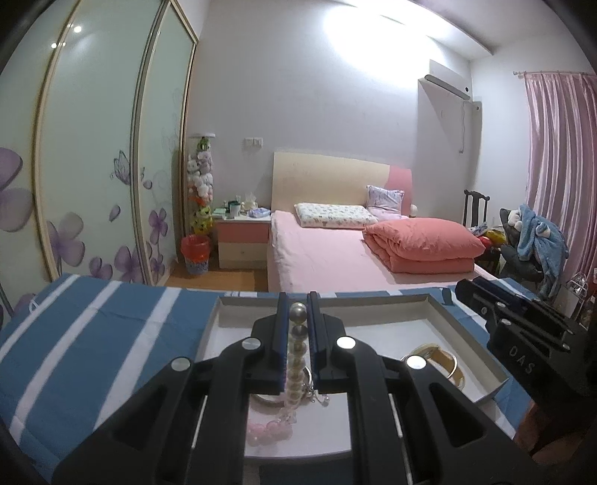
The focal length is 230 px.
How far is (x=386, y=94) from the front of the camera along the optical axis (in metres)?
1.899

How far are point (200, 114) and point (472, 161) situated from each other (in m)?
3.268

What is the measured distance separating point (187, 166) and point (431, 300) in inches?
78.16

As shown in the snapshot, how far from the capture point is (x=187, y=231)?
2018 mm

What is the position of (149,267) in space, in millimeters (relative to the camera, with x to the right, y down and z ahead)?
(-1005, 163, 1318)

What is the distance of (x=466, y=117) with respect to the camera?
2.065 m

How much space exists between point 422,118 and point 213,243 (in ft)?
8.473

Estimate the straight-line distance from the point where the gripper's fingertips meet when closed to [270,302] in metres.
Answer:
0.170

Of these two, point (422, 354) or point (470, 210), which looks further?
point (470, 210)

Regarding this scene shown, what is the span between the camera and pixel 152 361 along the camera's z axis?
0.193m

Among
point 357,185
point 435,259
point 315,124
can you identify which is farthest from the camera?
point 357,185

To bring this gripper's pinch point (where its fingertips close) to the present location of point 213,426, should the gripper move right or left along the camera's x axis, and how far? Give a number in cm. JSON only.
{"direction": "left", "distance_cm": 2.1}

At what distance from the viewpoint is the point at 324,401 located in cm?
18.1

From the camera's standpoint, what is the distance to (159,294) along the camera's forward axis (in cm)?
31.6

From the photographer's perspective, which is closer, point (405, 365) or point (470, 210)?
point (405, 365)

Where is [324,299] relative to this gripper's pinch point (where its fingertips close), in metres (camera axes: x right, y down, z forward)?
(0.035, 0.041, 0.170)

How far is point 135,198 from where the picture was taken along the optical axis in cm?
112.6

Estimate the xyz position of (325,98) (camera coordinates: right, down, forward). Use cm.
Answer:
(26.6, -137.7, 186.2)

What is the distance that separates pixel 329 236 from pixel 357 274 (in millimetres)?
509

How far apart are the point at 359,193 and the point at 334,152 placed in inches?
18.04

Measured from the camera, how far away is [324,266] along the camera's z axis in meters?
1.169

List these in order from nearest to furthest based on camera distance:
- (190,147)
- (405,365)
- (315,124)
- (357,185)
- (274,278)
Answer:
(405,365) < (274,278) < (190,147) < (315,124) < (357,185)

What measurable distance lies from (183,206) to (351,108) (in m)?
1.859

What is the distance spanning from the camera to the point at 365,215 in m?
1.862

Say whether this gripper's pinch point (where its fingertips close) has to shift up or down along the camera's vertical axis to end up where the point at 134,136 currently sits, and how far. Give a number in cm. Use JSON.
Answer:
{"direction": "up", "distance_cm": 67.0}

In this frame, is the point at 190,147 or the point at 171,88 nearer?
the point at 171,88

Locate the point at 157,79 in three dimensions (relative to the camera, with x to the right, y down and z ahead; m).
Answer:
(-0.968, -1.126, 1.046)
